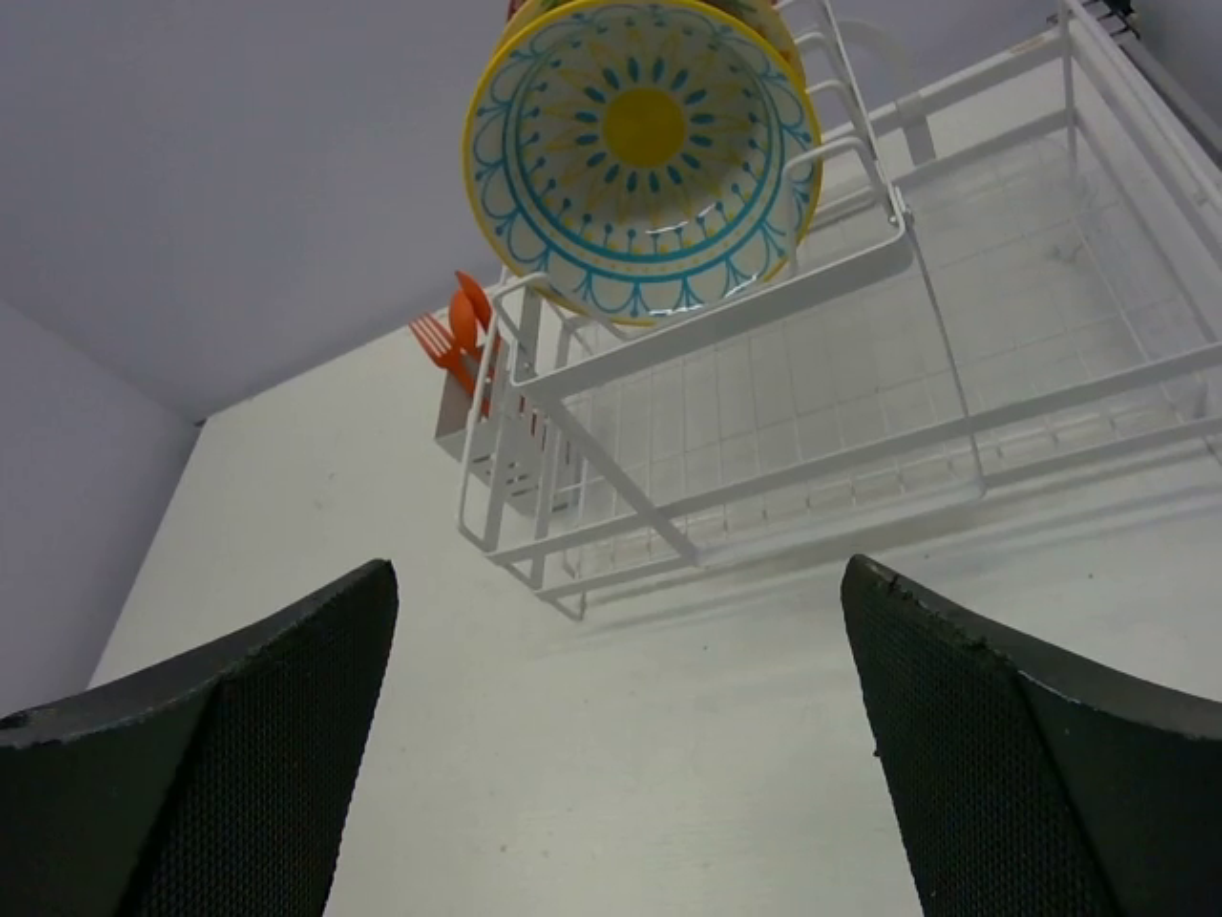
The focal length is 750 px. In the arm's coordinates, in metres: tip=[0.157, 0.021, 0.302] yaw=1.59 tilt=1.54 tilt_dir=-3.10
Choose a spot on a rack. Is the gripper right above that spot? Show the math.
Rack: at (990, 316)
Where the gripper would land: (933, 838)
Offset right in the picture ≈ 0.108 m
Offset up in the picture ≈ 0.302 m
Picture right, in the arm's axes = (cos(yaw), sin(yaw)) = (cos(1.59), sin(1.59)) = (-0.019, 1.000)
Picture up, in the arm's axes = (-sin(yaw), cos(yaw)) = (-1.000, -0.019)
Move = offset right · picture right + offset up · picture up = 0.108 · (-0.019, 1.000) + 0.302 · (-1.000, -0.019) = (-0.304, 0.102) m
Goal = tip + move = (0.157, 0.021) + (-0.304, 0.102) = (-0.147, 0.123) m
Distance to move = √((-0.304)² + 0.102²) = 0.321 m
Lined up (within 0.02 m)? 0.321 ≥ 0.02, so no
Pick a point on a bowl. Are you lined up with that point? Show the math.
Bowl: at (634, 132)
Where the gripper would land: (933, 838)
Offset right in the picture ≈ -0.007 m
Offset up in the picture ≈ 0.202 m
Picture right, in the arm's axes = (cos(yaw), sin(yaw)) = (cos(1.59), sin(1.59)) = (-0.019, 1.000)
Picture up, in the arm's axes = (-sin(yaw), cos(yaw)) = (-1.000, -0.019)
Move = offset right · picture right + offset up · picture up = -0.007 · (-0.019, 1.000) + 0.202 · (-1.000, -0.019) = (-0.202, -0.011) m
Goal = tip + move = (0.157, 0.021) + (-0.202, -0.011) = (-0.045, 0.010) m
Distance to move = √((-0.202)² + (-0.011)²) = 0.202 m
Lined up (within 0.02 m)? 0.202 ≥ 0.02, so no
